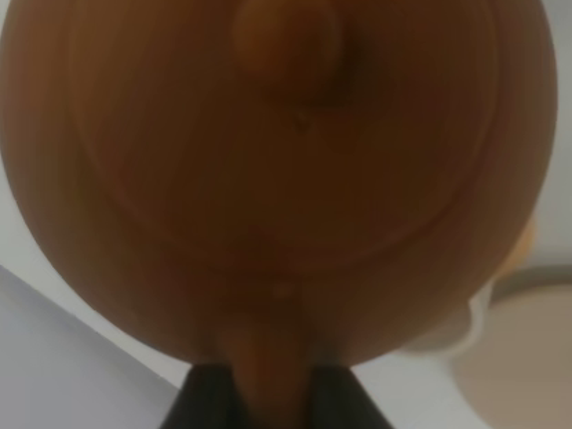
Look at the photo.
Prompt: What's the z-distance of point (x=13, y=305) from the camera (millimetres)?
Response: That's 420 mm.

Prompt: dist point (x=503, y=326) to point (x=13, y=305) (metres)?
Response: It's about 0.242 m.

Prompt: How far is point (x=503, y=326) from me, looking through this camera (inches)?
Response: I'd estimate 12.3 in.

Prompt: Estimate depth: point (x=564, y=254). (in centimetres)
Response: Maybe 29.5 cm.

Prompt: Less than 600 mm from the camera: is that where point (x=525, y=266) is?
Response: yes

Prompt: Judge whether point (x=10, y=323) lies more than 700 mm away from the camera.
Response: no

